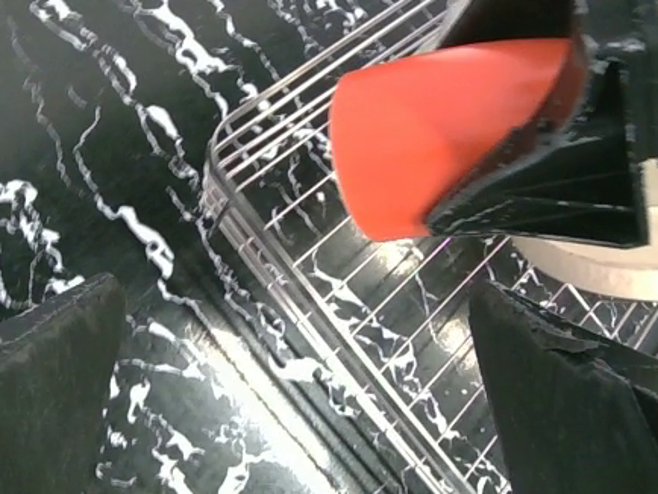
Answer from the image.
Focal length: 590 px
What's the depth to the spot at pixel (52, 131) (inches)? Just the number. 14.1
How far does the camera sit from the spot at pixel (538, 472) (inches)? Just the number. 4.4
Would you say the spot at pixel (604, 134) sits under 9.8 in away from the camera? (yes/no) yes
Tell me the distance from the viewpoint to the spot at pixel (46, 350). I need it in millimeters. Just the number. 102
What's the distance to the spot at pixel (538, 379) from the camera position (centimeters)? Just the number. 11.1
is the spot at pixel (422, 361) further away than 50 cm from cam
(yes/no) no
